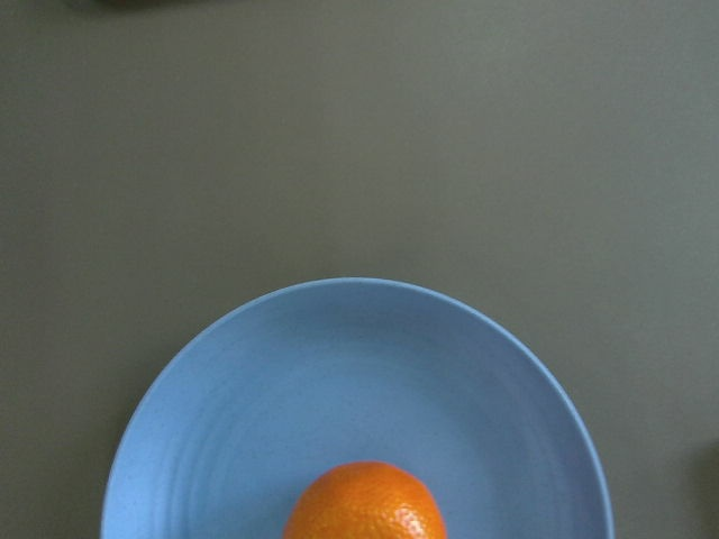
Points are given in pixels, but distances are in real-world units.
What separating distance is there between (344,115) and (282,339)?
130mm

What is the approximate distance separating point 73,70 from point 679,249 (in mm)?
355

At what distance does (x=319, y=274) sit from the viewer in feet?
0.92

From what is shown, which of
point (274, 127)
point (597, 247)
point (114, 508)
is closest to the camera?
point (114, 508)

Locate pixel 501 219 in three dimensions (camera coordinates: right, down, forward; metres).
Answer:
(0.075, -0.026, 0.278)

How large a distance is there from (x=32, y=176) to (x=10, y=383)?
4.61 inches

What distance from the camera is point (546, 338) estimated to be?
0.27 m

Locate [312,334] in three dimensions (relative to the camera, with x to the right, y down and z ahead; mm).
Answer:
(-24, 33, 262)

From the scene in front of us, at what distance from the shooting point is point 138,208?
0.29m

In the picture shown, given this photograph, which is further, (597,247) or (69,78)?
(69,78)

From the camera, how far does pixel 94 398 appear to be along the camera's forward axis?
27.8 centimetres

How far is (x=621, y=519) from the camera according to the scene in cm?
25.3

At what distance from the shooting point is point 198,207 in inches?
11.43

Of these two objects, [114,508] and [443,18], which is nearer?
[114,508]

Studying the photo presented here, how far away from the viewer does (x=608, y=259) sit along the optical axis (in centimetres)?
27.2

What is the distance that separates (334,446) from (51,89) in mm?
263

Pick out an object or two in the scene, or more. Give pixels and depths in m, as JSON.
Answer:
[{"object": "plate", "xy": [338, 372], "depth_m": 0.266}]

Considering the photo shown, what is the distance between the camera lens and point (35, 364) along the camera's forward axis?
0.28 meters
